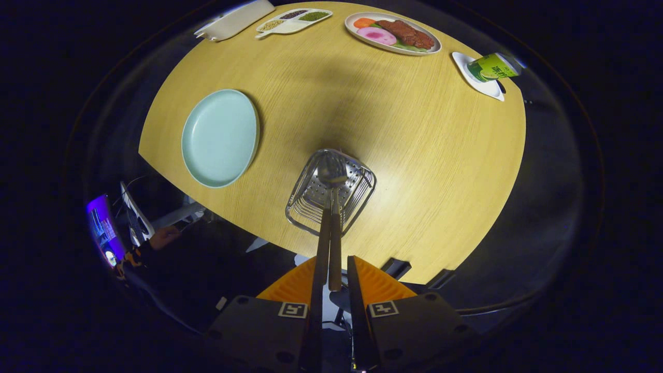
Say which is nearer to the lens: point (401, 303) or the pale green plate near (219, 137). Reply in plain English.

Of the two, point (401, 303) and the pale green plate near (219, 137), the one nearest the camera is point (401, 303).

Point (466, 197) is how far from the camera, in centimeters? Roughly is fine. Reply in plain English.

The z-distance from the camera to point (466, 197) is 25 centimetres.

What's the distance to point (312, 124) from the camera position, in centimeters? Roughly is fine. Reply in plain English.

From where the picture was taken, point (312, 124) is about 25 centimetres away.

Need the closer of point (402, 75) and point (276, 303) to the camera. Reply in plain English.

The nearer to the camera, of point (402, 75) and point (276, 303), is point (276, 303).

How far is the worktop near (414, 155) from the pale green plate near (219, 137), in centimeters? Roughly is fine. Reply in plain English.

The Euclidean distance from the worktop near (414, 155) to the pale green plate near (219, 137) measures 36 centimetres.

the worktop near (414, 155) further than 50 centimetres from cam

no

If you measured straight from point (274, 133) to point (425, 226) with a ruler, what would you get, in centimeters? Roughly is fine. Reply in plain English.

The distance from point (274, 133) to point (425, 226) is 33 centimetres.

